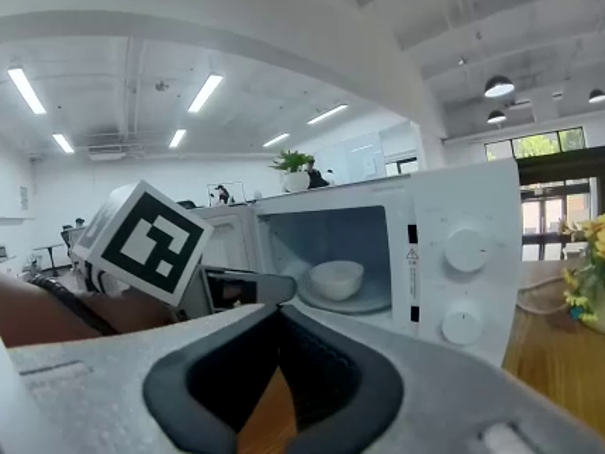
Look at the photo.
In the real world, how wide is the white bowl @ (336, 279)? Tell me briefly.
Around 3.6 inches across.
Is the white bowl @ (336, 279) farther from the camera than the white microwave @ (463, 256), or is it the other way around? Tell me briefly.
It's the white bowl.
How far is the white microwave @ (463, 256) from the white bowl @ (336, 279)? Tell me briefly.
Looks like 10.1 inches.
